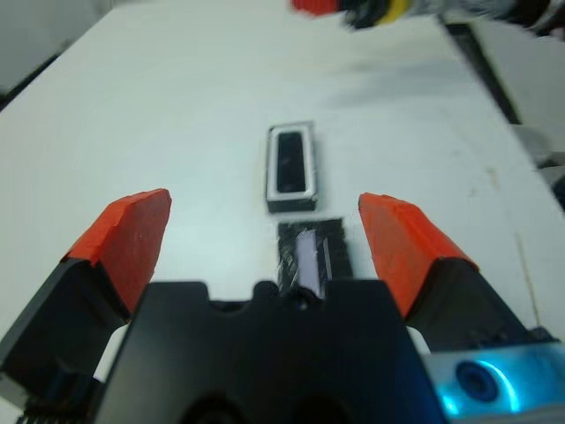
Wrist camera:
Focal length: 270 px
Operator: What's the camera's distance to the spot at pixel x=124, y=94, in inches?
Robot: ~18.3 inches
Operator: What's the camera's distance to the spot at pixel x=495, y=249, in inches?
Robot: ~8.1 inches
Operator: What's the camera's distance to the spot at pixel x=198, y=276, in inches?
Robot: ~9.4 inches
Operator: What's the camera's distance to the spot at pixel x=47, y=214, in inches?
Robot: ~12.6 inches
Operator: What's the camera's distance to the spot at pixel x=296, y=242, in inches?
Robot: ~8.4 inches
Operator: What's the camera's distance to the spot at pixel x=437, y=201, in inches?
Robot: ~9.5 inches
